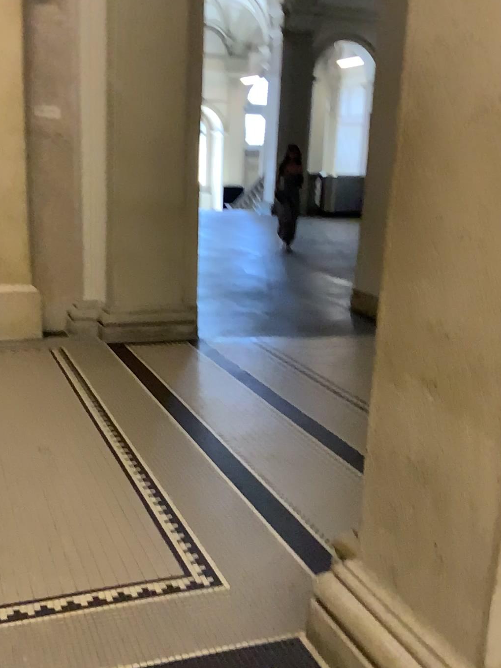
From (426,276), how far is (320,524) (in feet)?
4.70

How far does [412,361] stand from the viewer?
1.89 m

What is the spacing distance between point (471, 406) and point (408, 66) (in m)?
0.79

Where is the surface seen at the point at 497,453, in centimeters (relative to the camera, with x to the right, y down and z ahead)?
(51, 25, 164)

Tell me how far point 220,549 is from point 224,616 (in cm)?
42

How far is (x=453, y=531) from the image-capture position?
1778 mm

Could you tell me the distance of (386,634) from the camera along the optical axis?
1942 millimetres

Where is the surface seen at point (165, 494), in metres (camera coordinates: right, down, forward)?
(-0.35, 0.66, 3.19)

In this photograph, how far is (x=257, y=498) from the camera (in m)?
3.19

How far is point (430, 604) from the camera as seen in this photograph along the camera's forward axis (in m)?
1.85

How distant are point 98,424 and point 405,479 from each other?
2.31 meters

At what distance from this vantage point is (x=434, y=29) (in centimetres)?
176

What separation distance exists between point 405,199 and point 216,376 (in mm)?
3130

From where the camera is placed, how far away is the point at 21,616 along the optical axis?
231 cm

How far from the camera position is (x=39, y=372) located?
477 cm

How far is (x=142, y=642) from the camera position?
7.27ft

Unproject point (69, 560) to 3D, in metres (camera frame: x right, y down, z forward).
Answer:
(-0.62, 0.77, 2.64)
